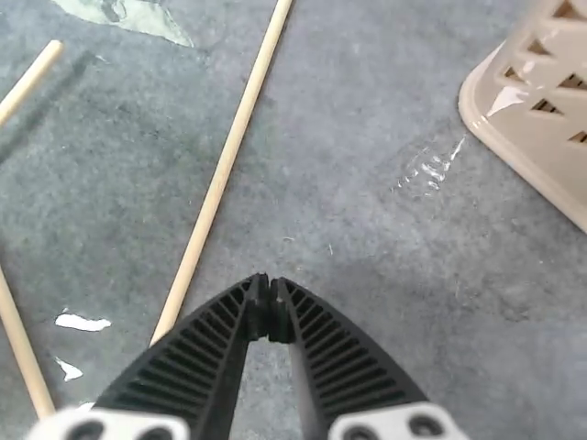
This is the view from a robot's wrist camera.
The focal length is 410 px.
I want to know how far the chopstick @ 230,165 is from the camera. Use m. Just the number.
0.172
I want to know how far the spot at 108,310 is from the camera. Use m. Just the number.
0.164
I want to know how far the spot at 60,266 is from the camera. Use m. Just the number.
0.167
I want to know how far the spot at 193,228 is from the camera. Use m. Just the number.
0.169
I want to know how far the spot at 339,92 is from the camera. Use m. Just the number.
0.178
I want to know how far the spot at 555,176 is from the camera. Use m. Just the number.
0.157
How far is the spot at 210,210 from me, looking through this camera in m? Just the number.
0.167
